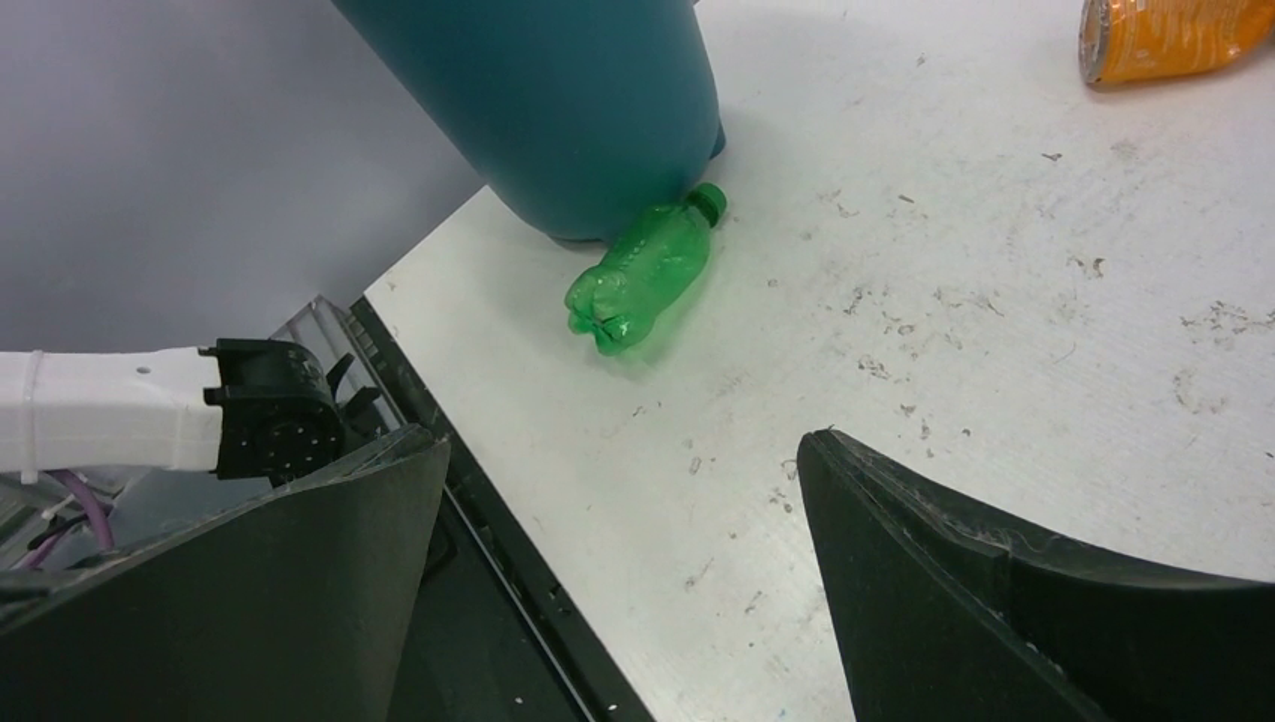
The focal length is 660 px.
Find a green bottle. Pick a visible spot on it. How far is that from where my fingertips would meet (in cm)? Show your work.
Where the fingertips would meet: pixel (619, 440), depth ≈ 14.9 cm
Green bottle: pixel (630, 286), depth ≈ 43.2 cm
Forward = object depth - fingertip depth = 43.2 - 14.9 = 28.3 cm
Right of the fingertips ≈ 0.2 cm
Down from the fingertips ≈ -6.7 cm
Total distance = √(forward² + right² + down²) = √(28.3² + 0.2² + (-6.7)²) = 29.1 cm
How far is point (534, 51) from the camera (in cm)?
39.0
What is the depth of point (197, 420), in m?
0.363
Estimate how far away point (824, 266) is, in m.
0.449
